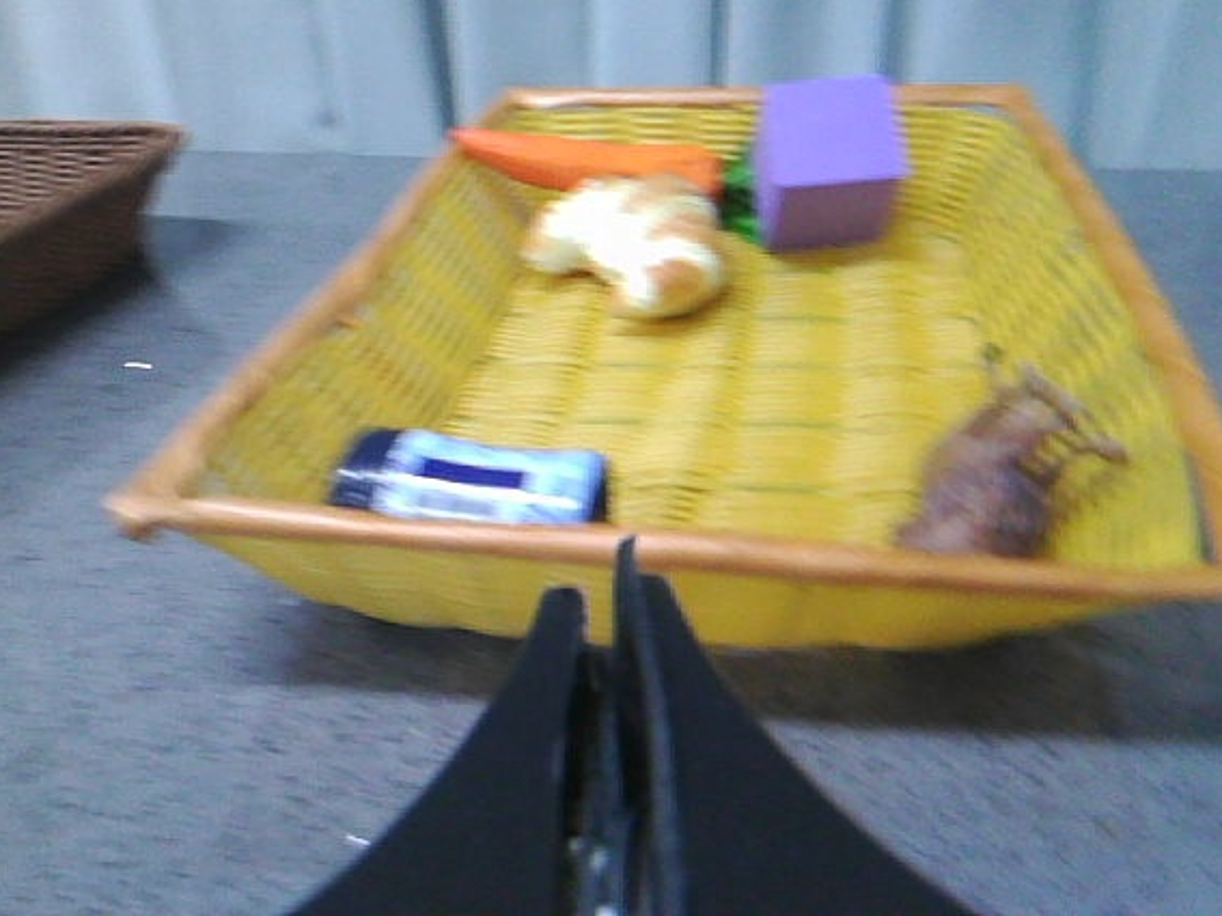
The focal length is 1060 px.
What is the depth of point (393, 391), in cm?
40.9
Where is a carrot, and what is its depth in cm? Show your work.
Pixel: (544, 160)
Edge pixels: (469, 154), (720, 173)
Size in the image = sqrt((720 - 469)^2 + (173 - 154)^2) = 252 px
Real size: about 12.9 cm
Distance = focal length * real size / size in the image = 1060 * 12.9 / 252 = 54.3 cm
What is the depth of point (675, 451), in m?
0.39
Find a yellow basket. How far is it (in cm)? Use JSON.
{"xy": [770, 421], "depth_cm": 41.0}
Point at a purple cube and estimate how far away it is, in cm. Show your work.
Pixel: (832, 149)
Edge pixels: (823, 78), (836, 244)
Size in the image = sqrt((836 - 823)^2 + (244 - 78)^2) = 167 px
Real size: about 8.0 cm
Distance = focal length * real size / size in the image = 1060 * 8.0 / 167 = 50.8 cm
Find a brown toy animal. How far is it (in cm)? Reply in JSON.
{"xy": [990, 479], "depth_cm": 30.4}
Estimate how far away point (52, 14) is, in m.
0.81
